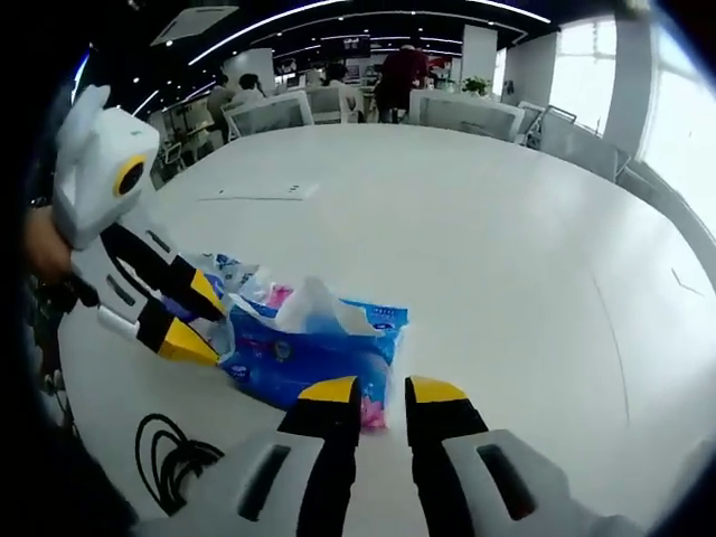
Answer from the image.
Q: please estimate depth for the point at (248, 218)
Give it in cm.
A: 34.7
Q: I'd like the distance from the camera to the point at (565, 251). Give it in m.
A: 0.280
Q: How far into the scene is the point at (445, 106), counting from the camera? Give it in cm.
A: 70.1
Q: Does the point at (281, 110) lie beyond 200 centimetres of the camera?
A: No.
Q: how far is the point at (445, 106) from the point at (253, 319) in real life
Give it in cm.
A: 92.2
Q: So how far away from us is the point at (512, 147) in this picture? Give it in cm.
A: 64.9
